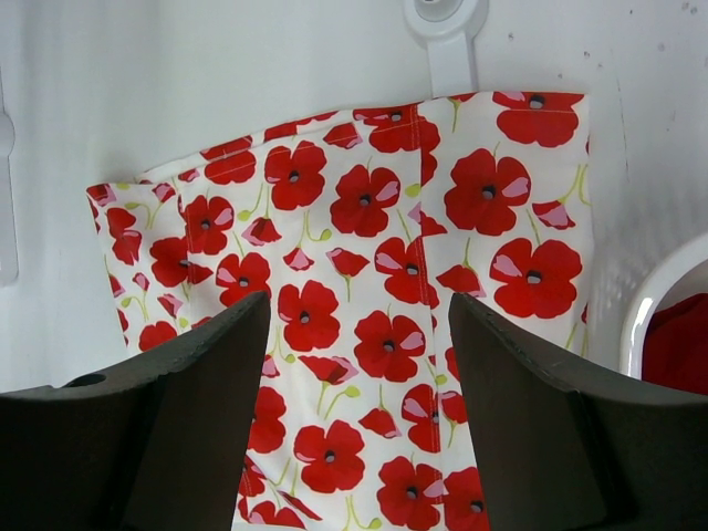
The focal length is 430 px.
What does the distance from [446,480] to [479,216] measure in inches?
8.29

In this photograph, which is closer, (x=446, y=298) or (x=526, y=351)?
(x=526, y=351)

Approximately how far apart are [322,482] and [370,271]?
0.188 metres

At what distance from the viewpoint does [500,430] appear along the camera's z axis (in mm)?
95

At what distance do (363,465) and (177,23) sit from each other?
45.8 centimetres

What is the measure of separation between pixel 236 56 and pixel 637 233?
375 mm

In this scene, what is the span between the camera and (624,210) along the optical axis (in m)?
0.299

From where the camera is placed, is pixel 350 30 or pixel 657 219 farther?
pixel 350 30

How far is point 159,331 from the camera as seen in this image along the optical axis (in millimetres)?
440

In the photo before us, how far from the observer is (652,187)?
293mm

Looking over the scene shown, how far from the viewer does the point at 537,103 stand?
11.89 inches

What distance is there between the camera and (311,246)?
368mm

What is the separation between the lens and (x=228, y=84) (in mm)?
418

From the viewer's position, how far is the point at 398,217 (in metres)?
0.331

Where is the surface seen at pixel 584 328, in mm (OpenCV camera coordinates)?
(172, 55, 305)

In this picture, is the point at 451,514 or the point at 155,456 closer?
the point at 155,456

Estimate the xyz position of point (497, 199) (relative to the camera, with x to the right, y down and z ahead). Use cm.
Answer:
(10.7, -3.8, 30.5)

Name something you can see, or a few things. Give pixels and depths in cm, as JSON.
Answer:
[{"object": "basket", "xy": [653, 299], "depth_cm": 21.6}]
